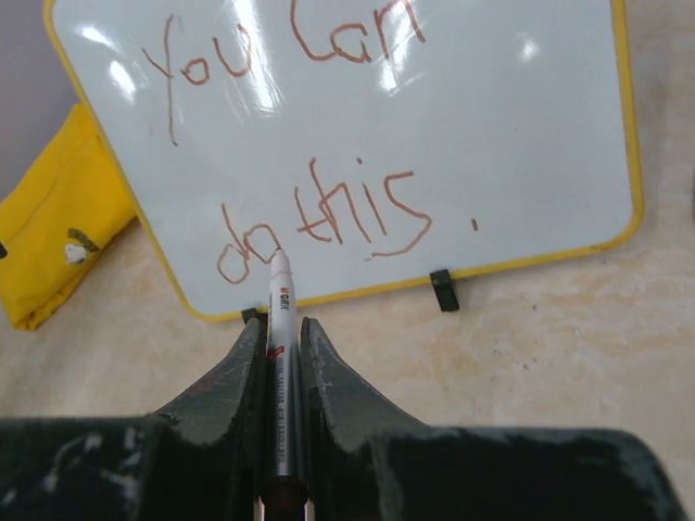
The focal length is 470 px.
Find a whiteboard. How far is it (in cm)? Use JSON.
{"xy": [393, 138], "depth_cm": 30.4}
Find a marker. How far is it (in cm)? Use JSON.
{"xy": [285, 493], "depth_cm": 8.8}
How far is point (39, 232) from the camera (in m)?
0.586
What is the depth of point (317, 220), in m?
0.346
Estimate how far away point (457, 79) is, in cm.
27.9
